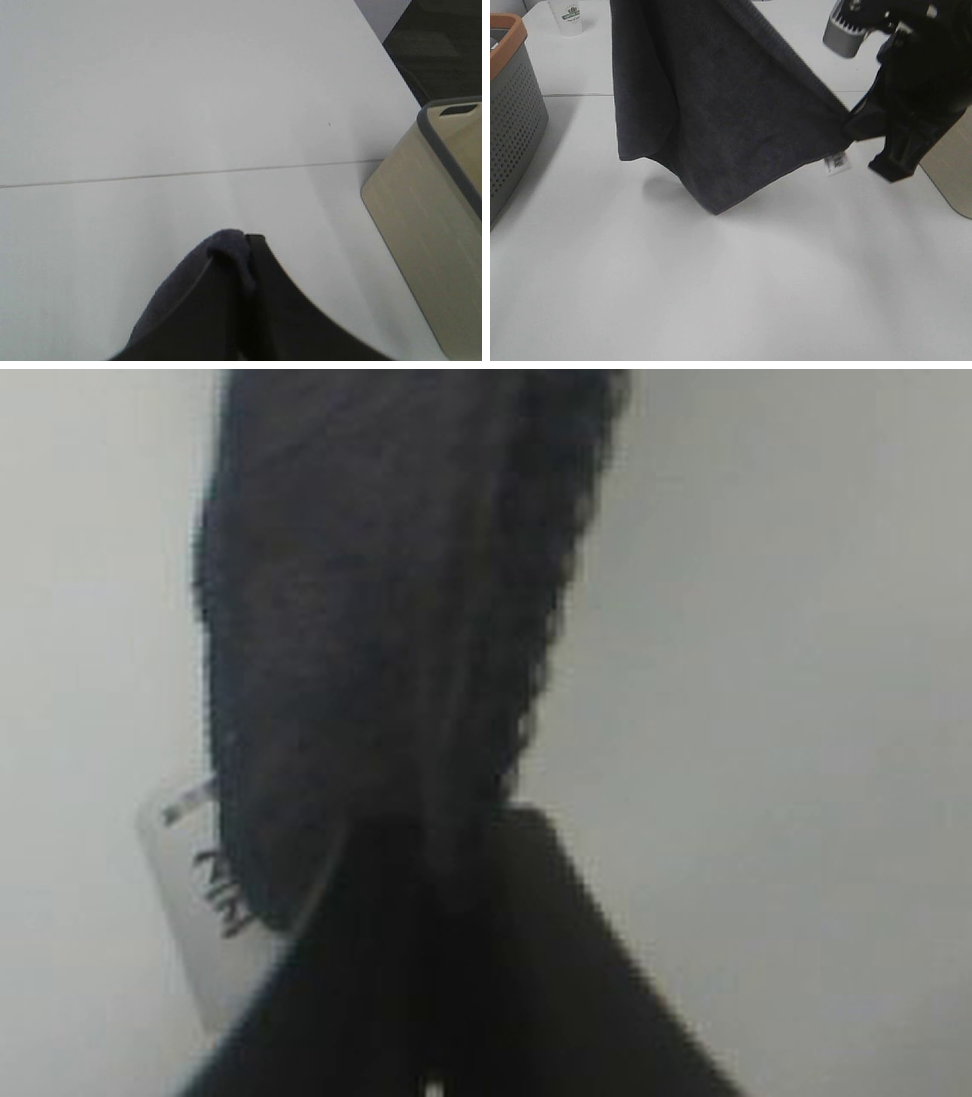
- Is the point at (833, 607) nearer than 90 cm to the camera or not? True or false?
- True
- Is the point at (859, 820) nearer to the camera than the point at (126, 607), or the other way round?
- The point at (126, 607)
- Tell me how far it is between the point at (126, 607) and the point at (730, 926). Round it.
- 14 cm
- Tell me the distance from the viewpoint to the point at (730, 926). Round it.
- 37 cm
